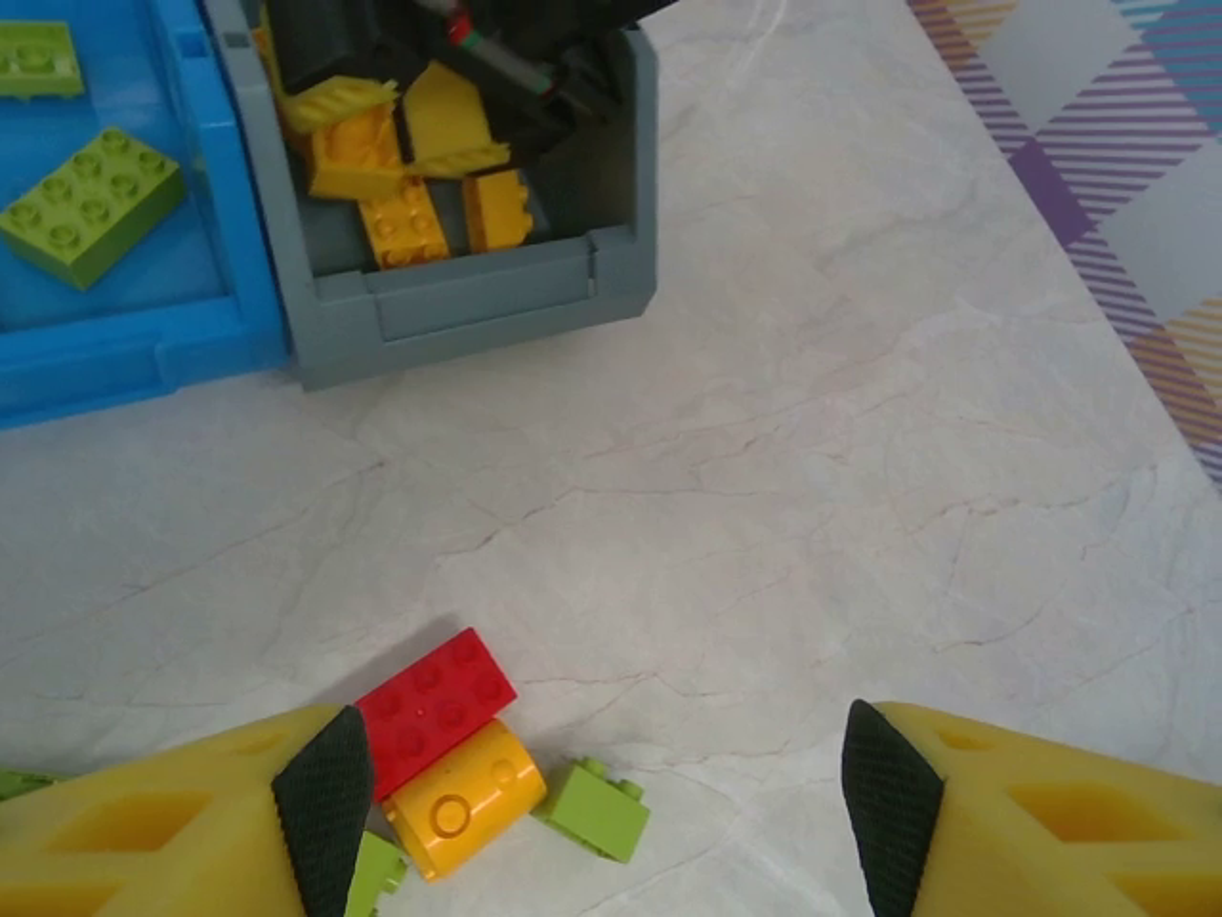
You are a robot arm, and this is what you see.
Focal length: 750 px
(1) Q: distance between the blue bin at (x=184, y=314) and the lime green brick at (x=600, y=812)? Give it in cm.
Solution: 22
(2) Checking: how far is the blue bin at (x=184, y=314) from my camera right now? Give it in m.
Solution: 0.25
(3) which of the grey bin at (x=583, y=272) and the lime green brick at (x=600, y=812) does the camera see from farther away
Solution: grey bin
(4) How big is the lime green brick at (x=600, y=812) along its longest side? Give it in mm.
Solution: 35
